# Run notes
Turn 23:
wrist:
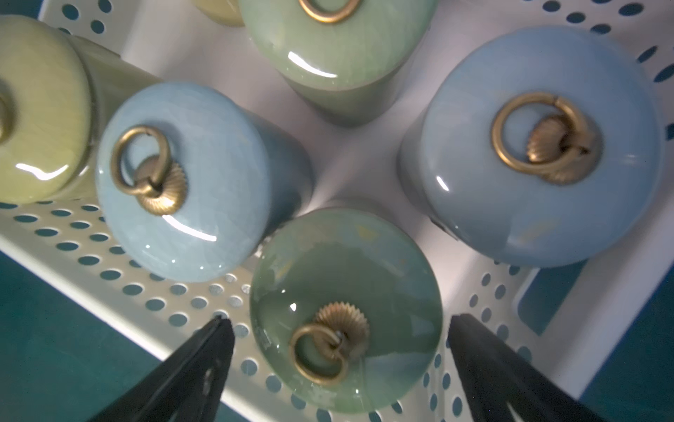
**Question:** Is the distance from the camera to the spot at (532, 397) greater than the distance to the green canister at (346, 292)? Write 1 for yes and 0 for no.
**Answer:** 0

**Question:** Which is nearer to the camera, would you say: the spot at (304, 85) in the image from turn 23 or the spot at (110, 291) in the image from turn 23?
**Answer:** the spot at (304, 85) in the image from turn 23

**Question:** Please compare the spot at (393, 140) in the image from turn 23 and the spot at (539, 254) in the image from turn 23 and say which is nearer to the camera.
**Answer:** the spot at (539, 254) in the image from turn 23

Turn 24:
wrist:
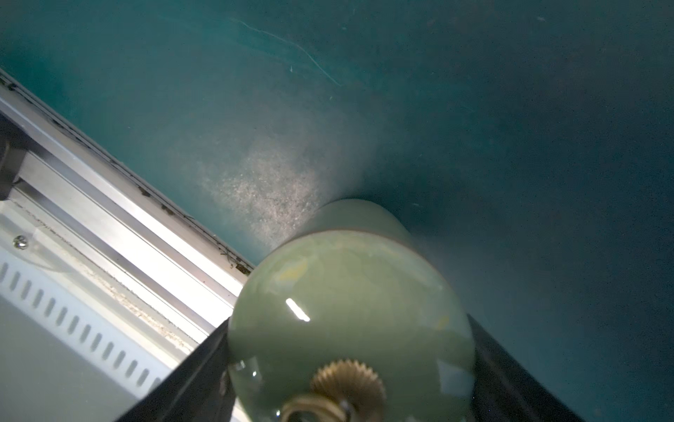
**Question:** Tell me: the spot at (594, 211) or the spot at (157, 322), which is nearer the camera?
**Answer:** the spot at (594, 211)

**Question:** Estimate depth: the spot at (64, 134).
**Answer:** about 165 millimetres

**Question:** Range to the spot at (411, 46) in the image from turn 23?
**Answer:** about 89 millimetres

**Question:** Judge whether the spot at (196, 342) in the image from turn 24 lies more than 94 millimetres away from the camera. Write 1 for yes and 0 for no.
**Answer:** 1

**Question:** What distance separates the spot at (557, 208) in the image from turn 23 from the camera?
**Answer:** about 83 millimetres

